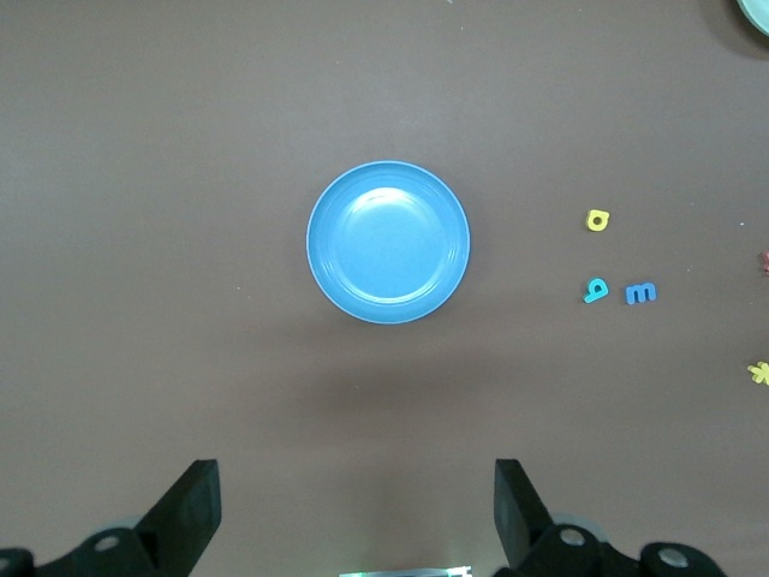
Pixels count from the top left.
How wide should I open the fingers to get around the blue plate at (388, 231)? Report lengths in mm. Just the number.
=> 197
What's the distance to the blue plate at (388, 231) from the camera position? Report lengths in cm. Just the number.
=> 57.9
